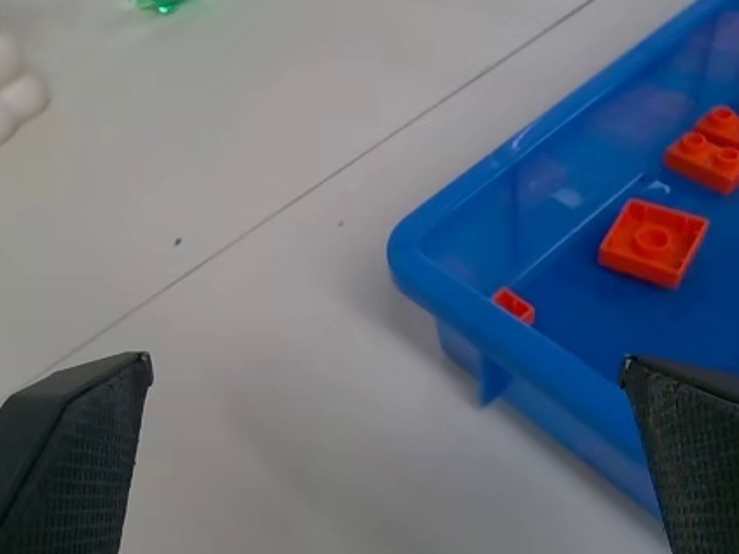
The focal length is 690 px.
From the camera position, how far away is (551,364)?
0.188 metres

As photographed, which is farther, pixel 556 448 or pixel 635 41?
pixel 635 41

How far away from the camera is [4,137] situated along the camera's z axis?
1.323ft

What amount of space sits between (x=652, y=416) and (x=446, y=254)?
14.5 cm

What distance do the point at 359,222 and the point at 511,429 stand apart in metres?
0.123

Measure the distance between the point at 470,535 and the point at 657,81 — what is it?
18.7 centimetres

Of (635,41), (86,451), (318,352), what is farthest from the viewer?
(635,41)

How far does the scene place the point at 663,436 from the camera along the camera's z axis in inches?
3.59

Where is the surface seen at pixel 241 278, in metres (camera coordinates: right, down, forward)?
(-0.057, 0.001, 0.304)

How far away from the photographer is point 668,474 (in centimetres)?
8.9

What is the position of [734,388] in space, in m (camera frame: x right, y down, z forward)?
(0.042, 0.013, 0.081)

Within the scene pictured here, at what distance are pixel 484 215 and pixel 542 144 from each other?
3.2cm

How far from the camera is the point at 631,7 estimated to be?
15.57 inches

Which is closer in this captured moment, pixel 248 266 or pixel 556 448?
pixel 556 448

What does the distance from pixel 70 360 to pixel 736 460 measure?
0.888 feet

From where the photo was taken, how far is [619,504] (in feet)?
0.704

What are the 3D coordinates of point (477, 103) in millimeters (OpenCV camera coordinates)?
(54, -87, 360)

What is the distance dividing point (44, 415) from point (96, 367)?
0.017 meters

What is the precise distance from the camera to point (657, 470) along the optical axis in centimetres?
9.3

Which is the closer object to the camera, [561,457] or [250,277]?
[561,457]

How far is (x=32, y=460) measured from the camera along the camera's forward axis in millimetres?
63

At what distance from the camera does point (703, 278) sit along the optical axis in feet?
0.868

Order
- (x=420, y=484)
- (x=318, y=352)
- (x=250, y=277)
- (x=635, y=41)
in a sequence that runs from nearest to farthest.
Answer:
(x=420, y=484)
(x=318, y=352)
(x=250, y=277)
(x=635, y=41)
